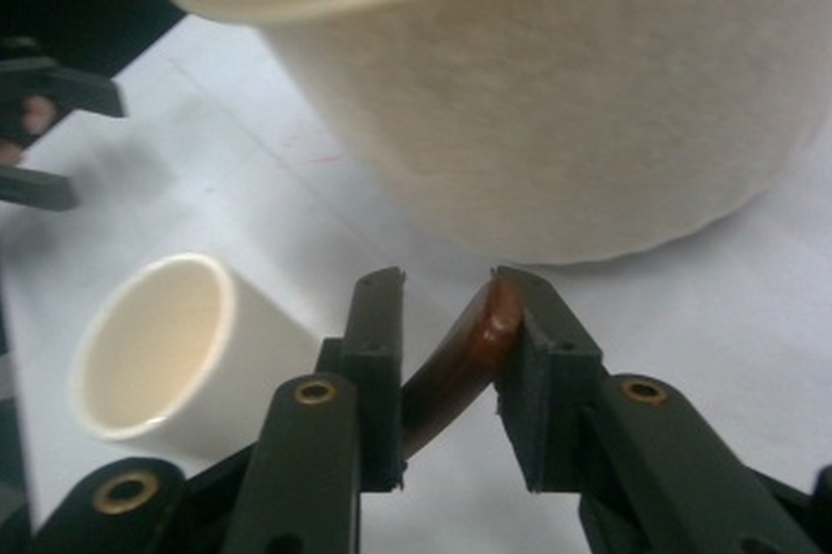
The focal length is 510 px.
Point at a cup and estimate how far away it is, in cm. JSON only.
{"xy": [189, 352], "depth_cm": 19.8}
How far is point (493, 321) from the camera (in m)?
0.089
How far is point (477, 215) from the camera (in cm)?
15.2
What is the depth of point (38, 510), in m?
0.240
